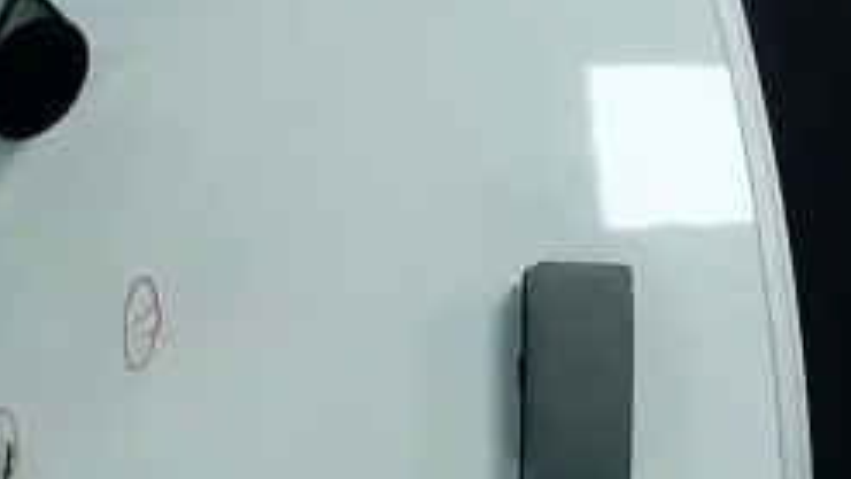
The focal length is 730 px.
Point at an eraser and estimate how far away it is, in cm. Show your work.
Pixel: (577, 373)
Edge pixels: (515, 384), (632, 384)
Apparent span = 632 − 515 = 117 px
Physical span ≈ 5.3 cm
Distance from the camera = focal length × physical span ÷ apparent span = 730 × 5.3 ÷ 117 = 33.1 cm
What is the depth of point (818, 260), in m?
0.366
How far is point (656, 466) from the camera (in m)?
0.348
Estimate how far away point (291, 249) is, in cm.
36.8
